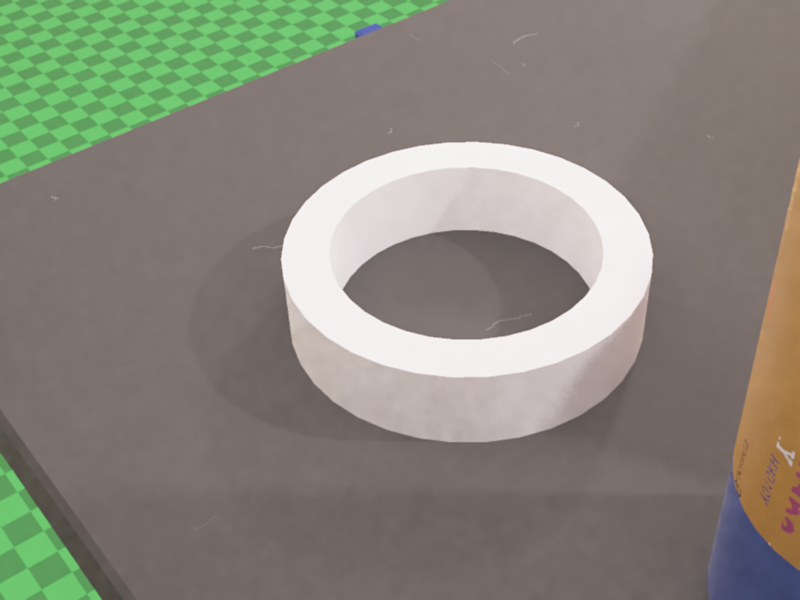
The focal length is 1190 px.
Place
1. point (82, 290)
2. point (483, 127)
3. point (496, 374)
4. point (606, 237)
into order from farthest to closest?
point (483, 127) > point (82, 290) > point (606, 237) > point (496, 374)

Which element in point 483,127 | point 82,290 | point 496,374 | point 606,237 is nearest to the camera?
point 496,374

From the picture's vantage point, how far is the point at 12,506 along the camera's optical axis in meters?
1.466

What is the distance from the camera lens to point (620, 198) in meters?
0.345

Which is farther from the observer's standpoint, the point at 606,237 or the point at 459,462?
the point at 606,237

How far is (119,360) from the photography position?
1.105ft

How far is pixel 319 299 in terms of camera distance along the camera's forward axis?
1.040 ft

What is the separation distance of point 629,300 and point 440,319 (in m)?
0.059

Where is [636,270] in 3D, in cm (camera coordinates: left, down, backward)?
(-6.4, -0.8, -32.1)

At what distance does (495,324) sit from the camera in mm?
342

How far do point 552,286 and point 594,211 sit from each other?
2.7 centimetres

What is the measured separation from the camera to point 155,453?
31.0 cm

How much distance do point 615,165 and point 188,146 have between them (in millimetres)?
147

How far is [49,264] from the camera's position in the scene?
0.370 meters

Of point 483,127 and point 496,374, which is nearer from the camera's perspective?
point 496,374

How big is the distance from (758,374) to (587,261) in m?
0.127

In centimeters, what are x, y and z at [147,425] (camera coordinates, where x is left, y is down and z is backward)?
(6.7, 3.3, -31.8)

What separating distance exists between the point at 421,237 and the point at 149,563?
13.9cm

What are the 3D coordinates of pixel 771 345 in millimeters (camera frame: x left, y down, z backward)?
(-67, 8, -216)

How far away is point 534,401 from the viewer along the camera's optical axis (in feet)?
0.993

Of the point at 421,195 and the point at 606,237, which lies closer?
the point at 606,237

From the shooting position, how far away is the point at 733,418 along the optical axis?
312 mm

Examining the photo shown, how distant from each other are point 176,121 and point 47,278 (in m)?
0.090
